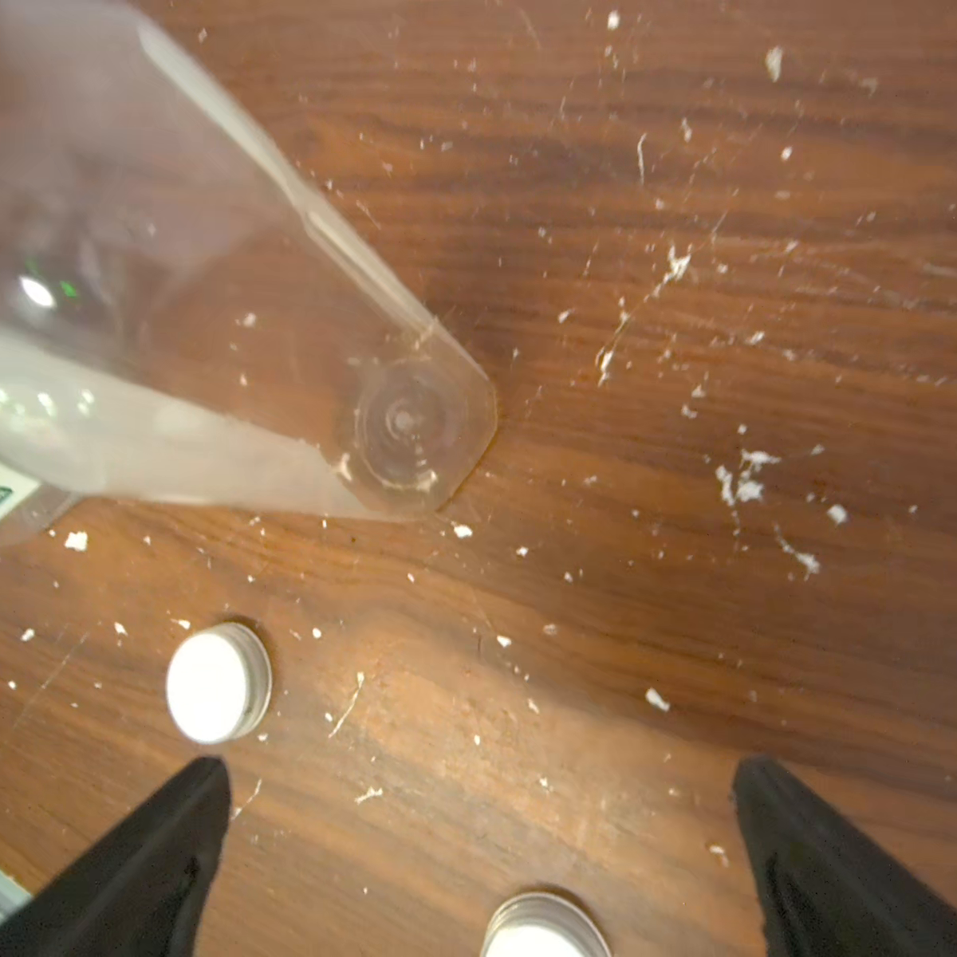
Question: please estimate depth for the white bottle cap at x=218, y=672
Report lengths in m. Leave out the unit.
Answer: 0.203

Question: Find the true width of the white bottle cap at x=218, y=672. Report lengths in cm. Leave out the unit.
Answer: 4.1

